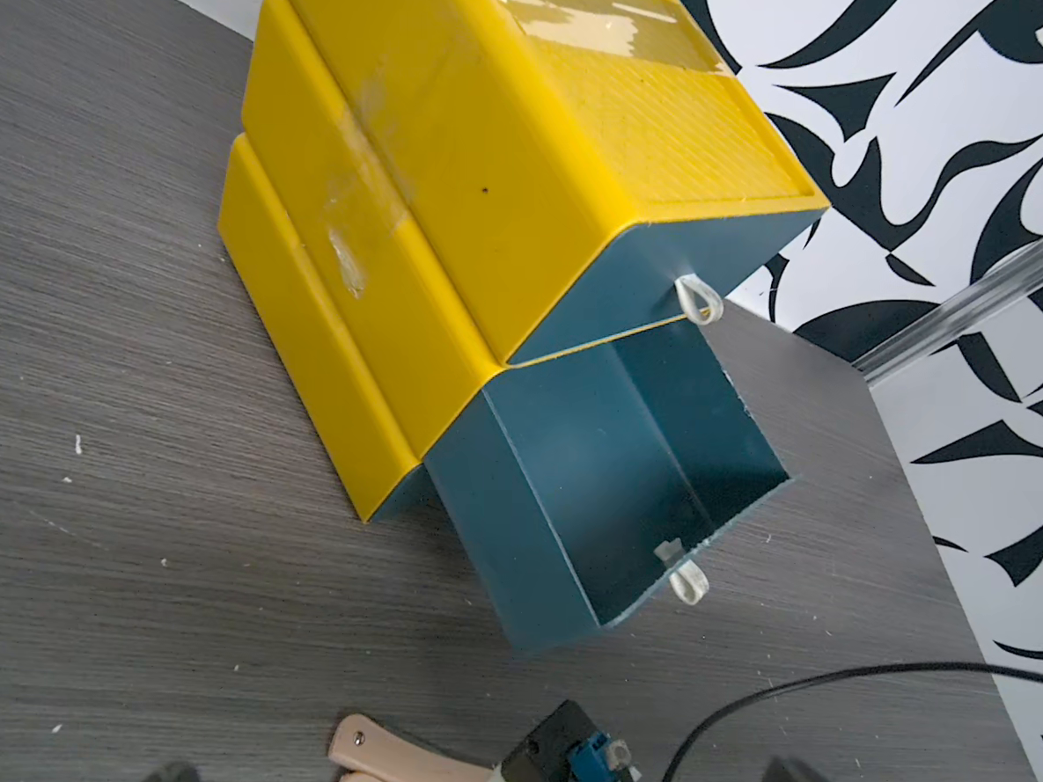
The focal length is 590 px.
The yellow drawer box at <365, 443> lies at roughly 306 mm from the camera.
